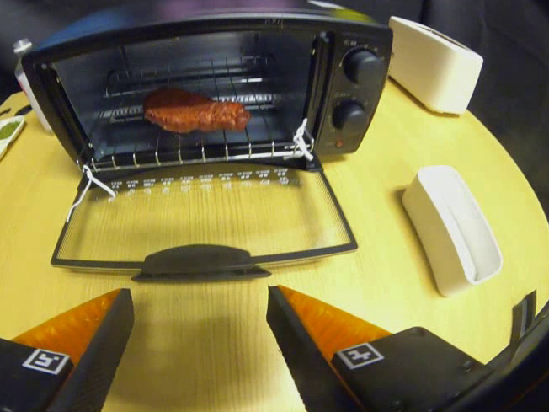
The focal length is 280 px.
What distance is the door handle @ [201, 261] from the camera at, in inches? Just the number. 8.7
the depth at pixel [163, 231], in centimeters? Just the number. 25.2
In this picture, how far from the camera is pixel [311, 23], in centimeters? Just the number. 17.5
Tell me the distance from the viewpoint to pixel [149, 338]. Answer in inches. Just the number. 7.4
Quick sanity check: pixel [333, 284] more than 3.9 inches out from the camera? Yes.
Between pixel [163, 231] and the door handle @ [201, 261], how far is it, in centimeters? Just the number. 6.2
